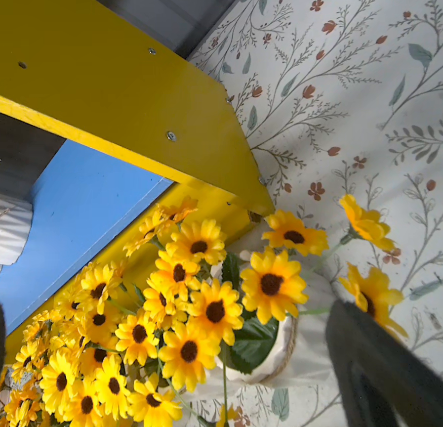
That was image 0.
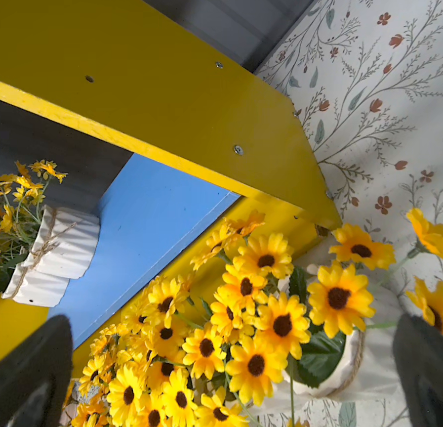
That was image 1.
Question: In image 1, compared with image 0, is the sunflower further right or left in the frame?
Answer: Right

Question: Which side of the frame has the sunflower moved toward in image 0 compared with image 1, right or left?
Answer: Left

